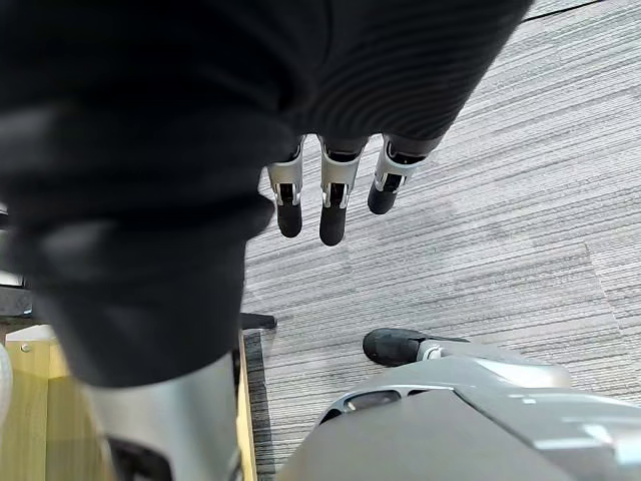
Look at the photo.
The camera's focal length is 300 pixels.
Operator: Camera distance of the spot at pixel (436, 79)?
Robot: 6.3 cm
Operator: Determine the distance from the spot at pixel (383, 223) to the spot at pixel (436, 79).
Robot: 53.9 cm
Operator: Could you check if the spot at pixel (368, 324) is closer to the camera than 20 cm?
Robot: Nope
